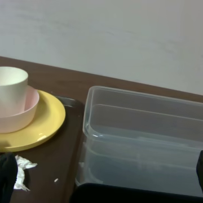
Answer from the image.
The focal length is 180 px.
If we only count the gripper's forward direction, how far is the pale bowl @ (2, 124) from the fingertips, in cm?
17.8 centimeters.
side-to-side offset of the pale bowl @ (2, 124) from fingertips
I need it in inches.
Should be 6.4 inches left.
